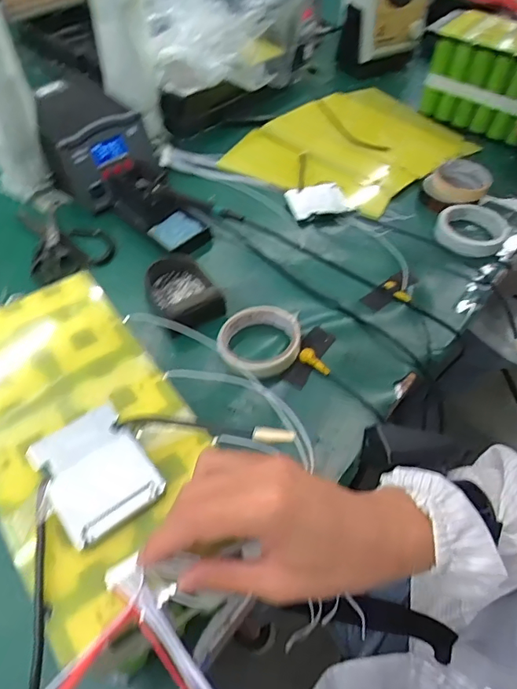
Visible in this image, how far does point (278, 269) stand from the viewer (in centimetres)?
63.6

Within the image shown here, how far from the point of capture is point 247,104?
32.98 inches

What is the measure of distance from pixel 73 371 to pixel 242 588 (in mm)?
204

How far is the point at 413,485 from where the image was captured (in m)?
0.309

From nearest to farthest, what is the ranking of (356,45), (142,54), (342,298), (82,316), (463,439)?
(82,316)
(342,298)
(142,54)
(356,45)
(463,439)

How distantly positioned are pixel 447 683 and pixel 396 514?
193 millimetres

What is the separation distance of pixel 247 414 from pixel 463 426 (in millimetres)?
1088

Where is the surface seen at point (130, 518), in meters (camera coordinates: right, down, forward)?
(-0.079, 0.108, 0.298)

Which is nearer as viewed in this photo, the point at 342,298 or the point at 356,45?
the point at 342,298

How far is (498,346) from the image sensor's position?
86.4 cm

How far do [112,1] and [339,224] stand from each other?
0.429 metres

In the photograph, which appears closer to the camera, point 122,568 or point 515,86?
point 122,568

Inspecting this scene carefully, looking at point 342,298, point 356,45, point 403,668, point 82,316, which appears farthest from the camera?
point 356,45

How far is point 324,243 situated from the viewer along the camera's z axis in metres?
0.679

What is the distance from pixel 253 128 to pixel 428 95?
0.324 meters

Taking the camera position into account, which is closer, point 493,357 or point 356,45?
point 493,357

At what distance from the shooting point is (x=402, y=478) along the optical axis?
316mm

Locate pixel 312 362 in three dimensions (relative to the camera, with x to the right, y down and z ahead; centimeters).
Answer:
(6.1, 2.0, 54.3)

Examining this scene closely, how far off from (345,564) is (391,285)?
420 millimetres

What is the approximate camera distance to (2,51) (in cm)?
58.0

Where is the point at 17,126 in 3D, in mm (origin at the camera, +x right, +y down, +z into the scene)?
(-317, -288, 638)

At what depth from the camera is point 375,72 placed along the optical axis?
42.18 inches

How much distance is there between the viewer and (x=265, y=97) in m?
0.843
